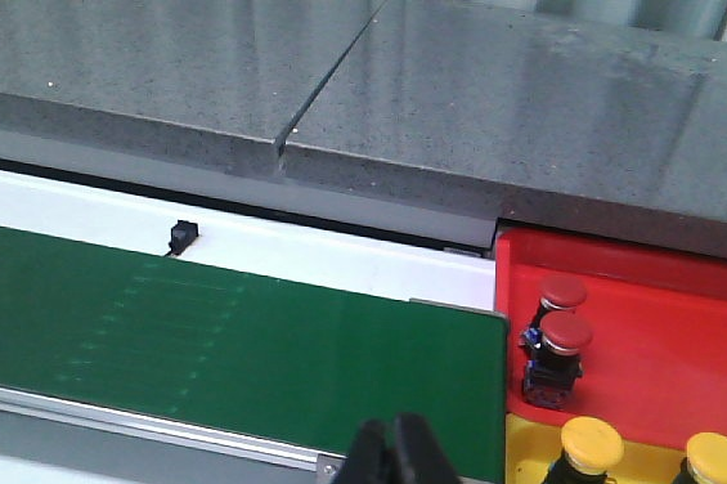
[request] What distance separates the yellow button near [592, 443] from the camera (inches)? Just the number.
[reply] 15.1
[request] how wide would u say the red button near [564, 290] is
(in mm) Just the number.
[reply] 35
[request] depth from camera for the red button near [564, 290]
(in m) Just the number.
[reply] 0.498
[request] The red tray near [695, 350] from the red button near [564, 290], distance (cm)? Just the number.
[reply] 16.5
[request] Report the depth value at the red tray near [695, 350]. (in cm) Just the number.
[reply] 57.2
